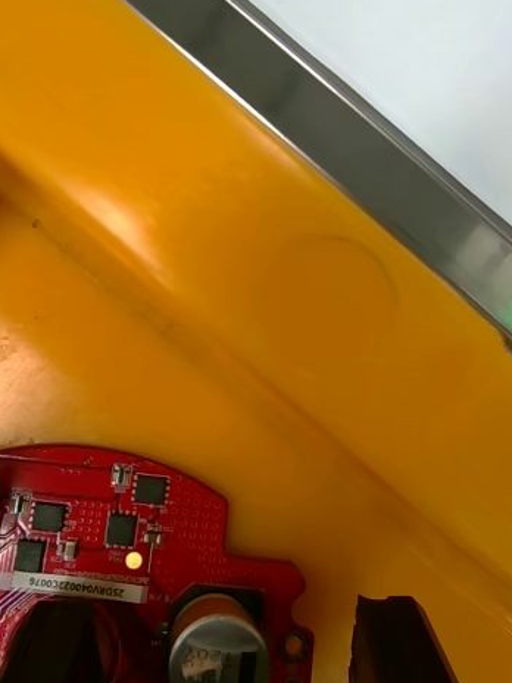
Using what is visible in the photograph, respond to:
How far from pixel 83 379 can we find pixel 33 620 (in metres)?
0.042

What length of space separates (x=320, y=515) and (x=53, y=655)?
0.053 meters

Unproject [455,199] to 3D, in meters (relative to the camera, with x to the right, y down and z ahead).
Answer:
(0.039, -0.028, 0.116)

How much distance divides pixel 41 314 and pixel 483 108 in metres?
0.097

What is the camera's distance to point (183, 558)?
10.7 cm

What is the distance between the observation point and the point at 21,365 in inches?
4.26

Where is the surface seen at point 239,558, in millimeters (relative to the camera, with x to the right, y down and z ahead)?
(-3, 41, 109)

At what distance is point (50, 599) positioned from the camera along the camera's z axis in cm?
10.4

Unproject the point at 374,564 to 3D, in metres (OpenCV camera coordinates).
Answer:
(0.023, 0.044, 0.114)

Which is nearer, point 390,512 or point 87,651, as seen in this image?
point 87,651

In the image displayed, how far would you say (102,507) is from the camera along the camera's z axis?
0.107m

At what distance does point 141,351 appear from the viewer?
11.1cm

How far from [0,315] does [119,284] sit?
2.4 cm

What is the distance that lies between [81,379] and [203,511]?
0.113 ft

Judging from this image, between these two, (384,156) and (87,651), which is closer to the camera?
(87,651)

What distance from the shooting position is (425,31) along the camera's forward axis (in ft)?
0.384

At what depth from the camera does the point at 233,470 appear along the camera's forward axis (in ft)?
0.367

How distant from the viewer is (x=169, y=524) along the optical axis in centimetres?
10.8

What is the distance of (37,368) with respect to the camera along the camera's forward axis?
4.28 inches

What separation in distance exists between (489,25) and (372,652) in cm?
11.9
